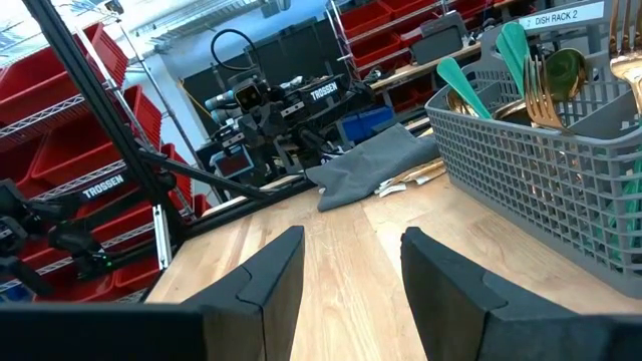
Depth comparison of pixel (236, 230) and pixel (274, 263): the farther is pixel (236, 230).
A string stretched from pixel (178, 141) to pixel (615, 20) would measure 221 centimeters.
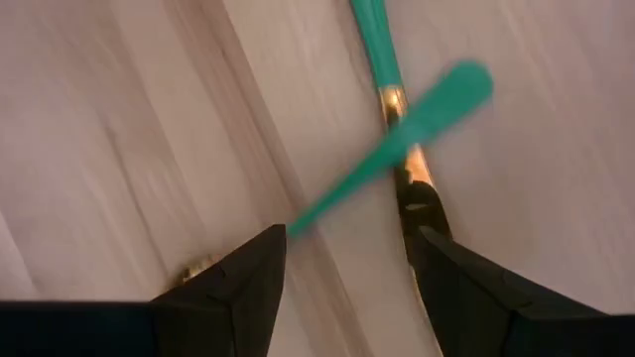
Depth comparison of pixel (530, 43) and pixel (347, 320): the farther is pixel (347, 320).
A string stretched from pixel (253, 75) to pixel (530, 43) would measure 11 centimeters.
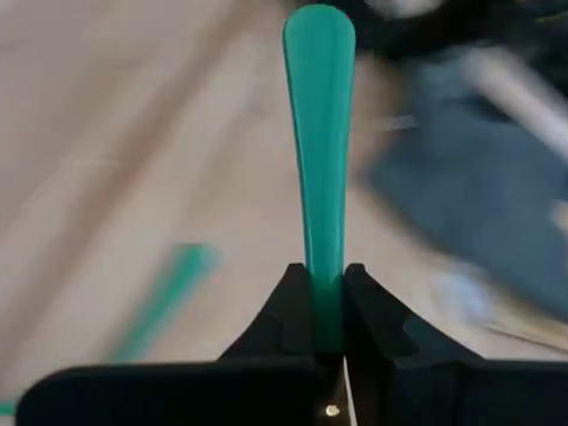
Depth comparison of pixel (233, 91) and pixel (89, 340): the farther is pixel (233, 91).
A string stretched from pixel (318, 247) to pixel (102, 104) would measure 26 centimeters.
